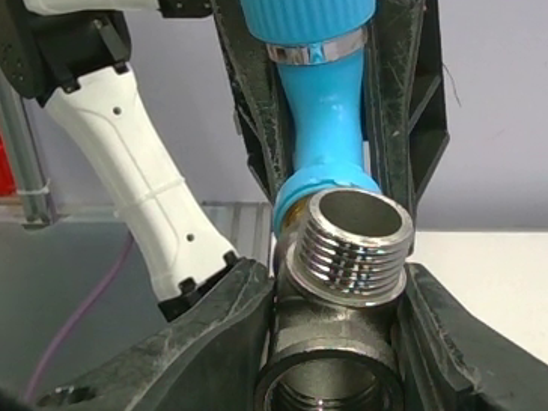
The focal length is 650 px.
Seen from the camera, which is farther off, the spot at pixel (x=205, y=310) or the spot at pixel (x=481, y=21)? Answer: the spot at pixel (x=481, y=21)
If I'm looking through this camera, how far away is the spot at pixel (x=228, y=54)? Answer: 202 millimeters
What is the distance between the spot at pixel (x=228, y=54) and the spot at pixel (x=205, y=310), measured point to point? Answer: 113 millimeters
